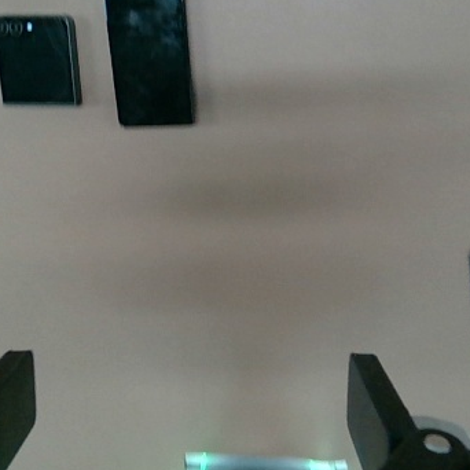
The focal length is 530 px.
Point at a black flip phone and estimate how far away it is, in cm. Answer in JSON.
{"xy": [36, 59], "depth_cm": 48.4}
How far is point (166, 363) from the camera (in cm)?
60.1
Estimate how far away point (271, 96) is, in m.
0.49
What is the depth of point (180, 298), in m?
0.57
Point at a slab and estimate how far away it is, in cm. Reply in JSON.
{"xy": [147, 35], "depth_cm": 47.3}
